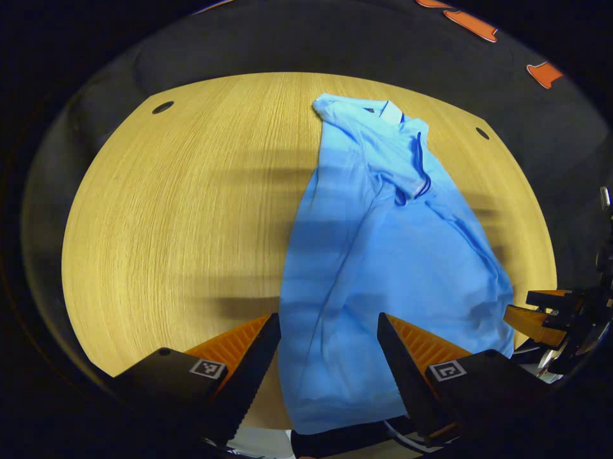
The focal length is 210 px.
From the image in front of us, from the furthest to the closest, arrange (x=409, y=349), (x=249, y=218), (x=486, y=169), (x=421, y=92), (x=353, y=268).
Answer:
(x=421, y=92)
(x=486, y=169)
(x=249, y=218)
(x=353, y=268)
(x=409, y=349)

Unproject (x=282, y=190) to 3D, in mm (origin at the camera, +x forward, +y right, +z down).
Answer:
(227, -28, -50)

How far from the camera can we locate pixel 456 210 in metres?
0.222

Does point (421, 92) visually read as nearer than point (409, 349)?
No

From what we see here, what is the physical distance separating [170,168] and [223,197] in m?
0.126

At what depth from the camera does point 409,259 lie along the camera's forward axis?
0.190 metres

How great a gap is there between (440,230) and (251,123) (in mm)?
328

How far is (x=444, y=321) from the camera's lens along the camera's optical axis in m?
0.160

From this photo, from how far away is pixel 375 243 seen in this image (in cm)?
19.6

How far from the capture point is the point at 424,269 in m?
0.186

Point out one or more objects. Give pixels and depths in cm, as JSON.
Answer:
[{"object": "table", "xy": [177, 210], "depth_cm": 21.2}]

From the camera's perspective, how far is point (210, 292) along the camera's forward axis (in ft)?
0.582

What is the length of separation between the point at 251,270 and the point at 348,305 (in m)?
0.098

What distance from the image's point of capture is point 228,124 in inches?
11.11

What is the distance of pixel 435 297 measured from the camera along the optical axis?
17.3cm

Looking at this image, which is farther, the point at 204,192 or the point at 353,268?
the point at 204,192

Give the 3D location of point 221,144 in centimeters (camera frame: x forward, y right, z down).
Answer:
(25.9, -12.8, -14.1)

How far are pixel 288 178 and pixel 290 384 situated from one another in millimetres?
251
